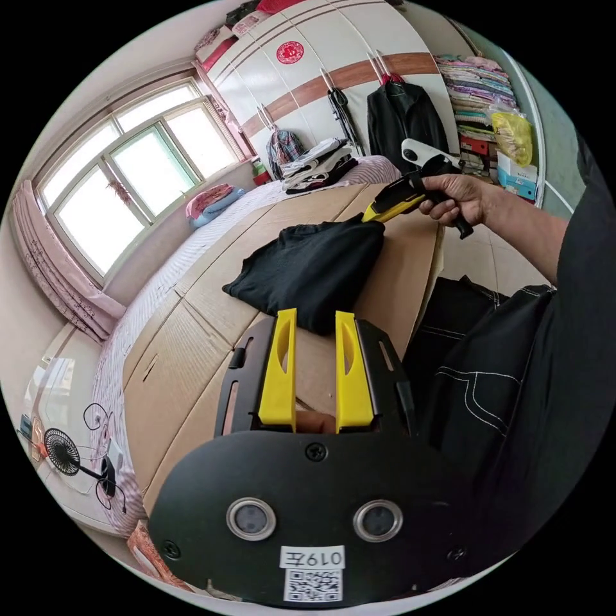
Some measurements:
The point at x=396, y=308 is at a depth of 11 inches.
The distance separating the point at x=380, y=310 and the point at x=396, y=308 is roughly 1 inch.
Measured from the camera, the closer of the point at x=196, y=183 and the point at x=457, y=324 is the point at x=457, y=324.
